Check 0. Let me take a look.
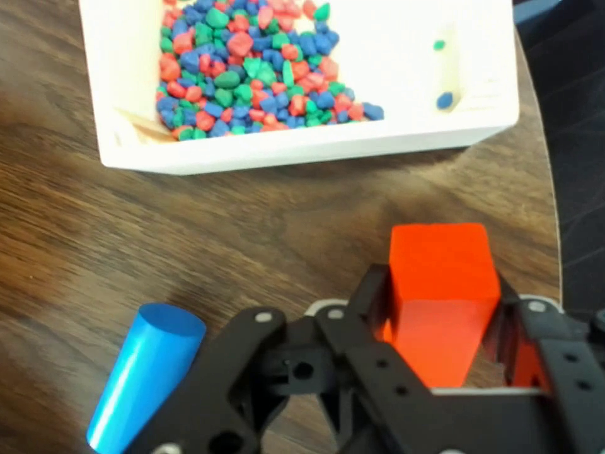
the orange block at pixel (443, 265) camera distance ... 14 cm
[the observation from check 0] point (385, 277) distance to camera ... 15 cm
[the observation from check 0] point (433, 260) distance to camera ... 14 cm
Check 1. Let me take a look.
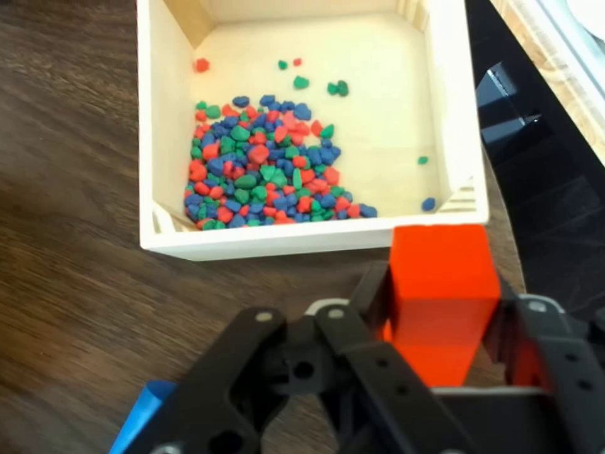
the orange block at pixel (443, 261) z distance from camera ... 14 cm
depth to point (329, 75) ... 25 cm
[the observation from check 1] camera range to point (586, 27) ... 48 cm
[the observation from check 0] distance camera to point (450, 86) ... 19 cm
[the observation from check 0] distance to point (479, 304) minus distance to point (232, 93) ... -6 cm
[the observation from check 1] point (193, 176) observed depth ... 23 cm
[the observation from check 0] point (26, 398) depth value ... 24 cm
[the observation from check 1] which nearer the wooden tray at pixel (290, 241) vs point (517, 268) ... the wooden tray at pixel (290, 241)
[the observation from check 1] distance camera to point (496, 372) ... 22 cm
